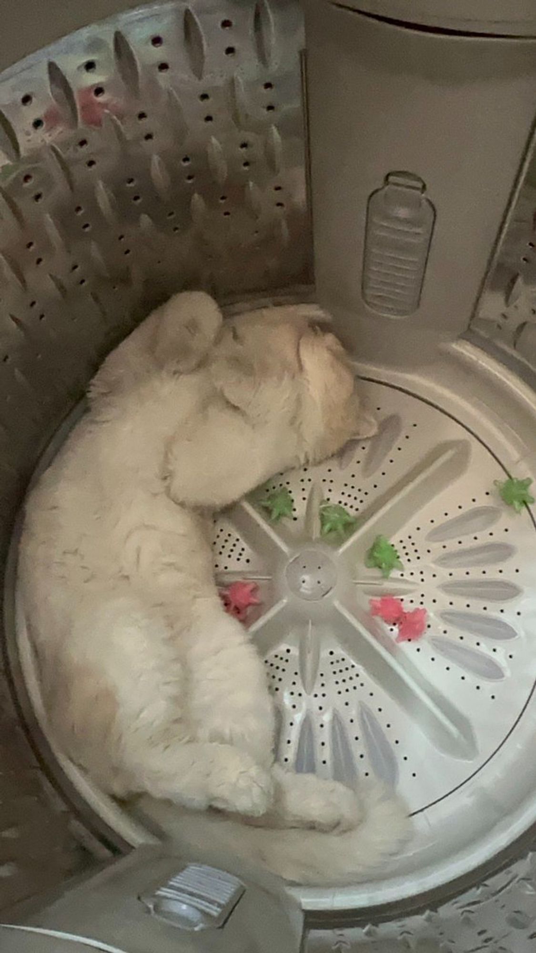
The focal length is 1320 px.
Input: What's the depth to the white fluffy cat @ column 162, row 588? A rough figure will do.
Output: 94 cm.
